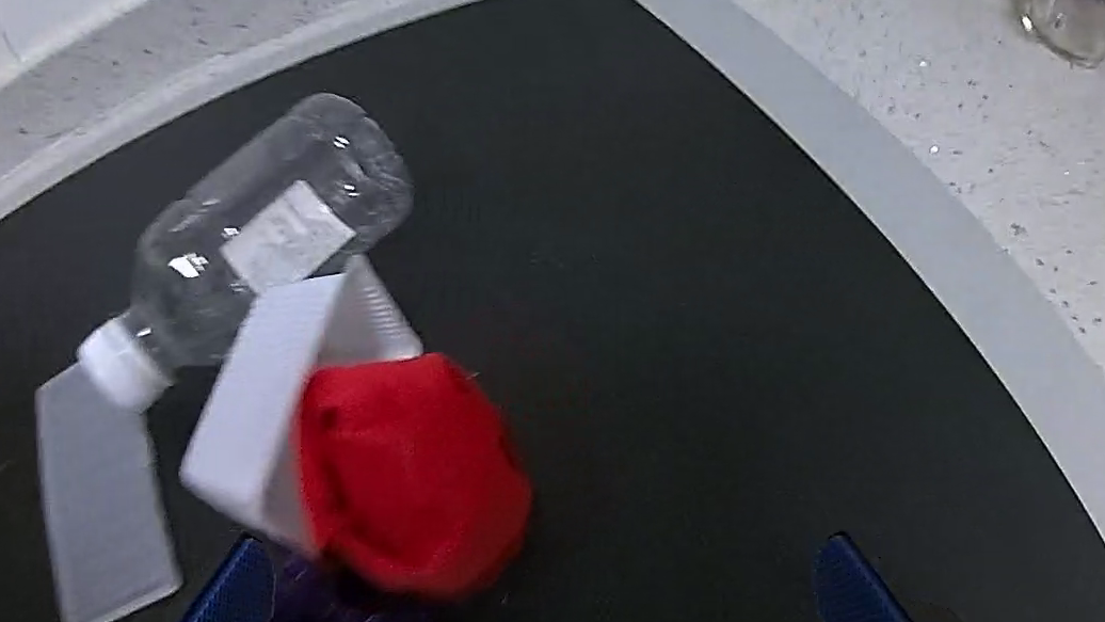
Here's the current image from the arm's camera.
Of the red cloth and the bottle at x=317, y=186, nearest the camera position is the red cloth.
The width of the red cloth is 0.054 m.
